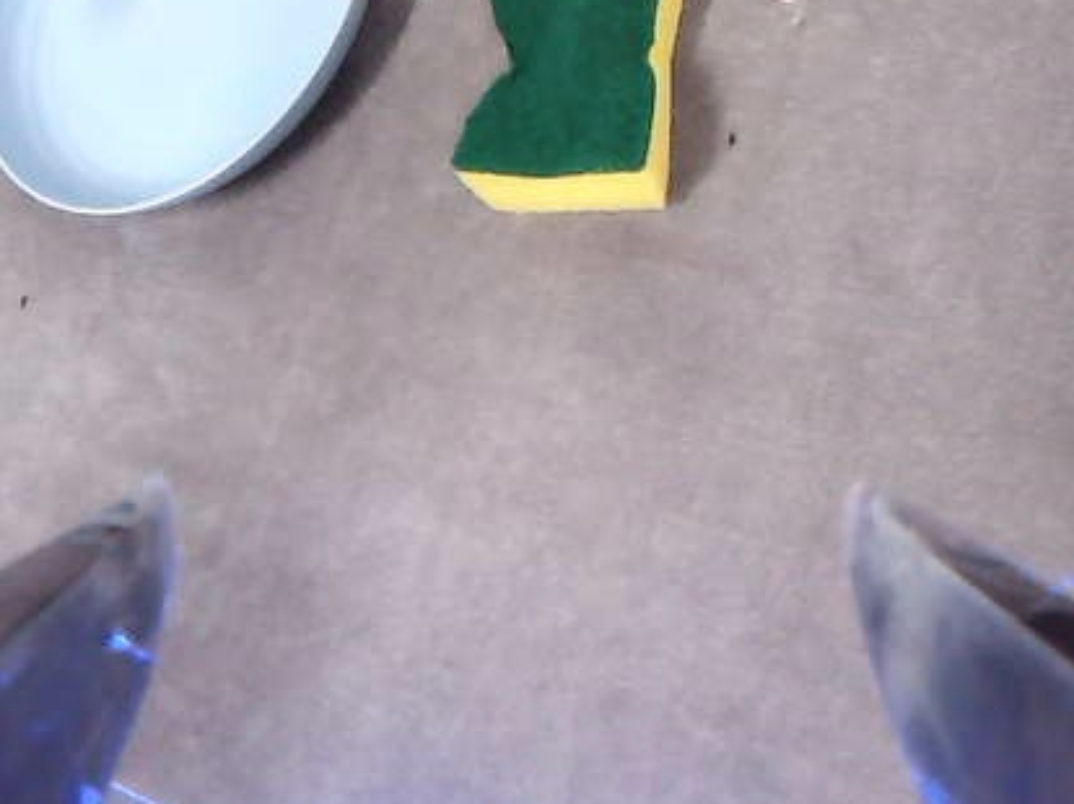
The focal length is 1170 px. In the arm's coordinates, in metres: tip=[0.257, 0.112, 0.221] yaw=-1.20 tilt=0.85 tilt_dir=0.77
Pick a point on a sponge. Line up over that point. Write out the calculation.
Sponge: pixel (566, 133)
Going straight down, the gripper lands at: (828, 670)
Offset right in the image ≈ -0.056 m
Offset up in the image ≈ 0.152 m
Image right, in the arm's axes = (cos(yaw), sin(yaw)) = (cos(-1.20), sin(-1.20)) = (0.362, -0.932)
Image up, in the arm's axes = (-sin(yaw), cos(yaw)) = (0.932, 0.362)
Move = offset right * image right + offset up * image up = -0.056 * (0.362, -0.932) + 0.152 * (0.932, 0.362) = (0.121, 0.107) m
Goal = tip + move = (0.257, 0.112) + (0.121, 0.107) = (0.378, 0.219) m
Length of the move = sqrt(0.121^2 + 0.107^2) = 0.162 m
Lined up before the move (within 0.02 m)? 0.162 >= 0.02, so no
